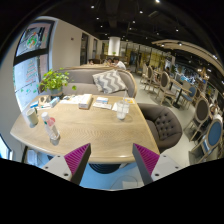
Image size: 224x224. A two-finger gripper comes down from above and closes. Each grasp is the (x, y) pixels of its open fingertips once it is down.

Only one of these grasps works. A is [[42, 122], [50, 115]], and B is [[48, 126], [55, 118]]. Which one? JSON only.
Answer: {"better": "A", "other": "misses"}

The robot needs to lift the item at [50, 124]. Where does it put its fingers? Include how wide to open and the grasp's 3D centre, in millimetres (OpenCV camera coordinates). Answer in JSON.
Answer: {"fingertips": [[42, 123], [51, 115]], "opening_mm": 71, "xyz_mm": [-312, 38, 330]}

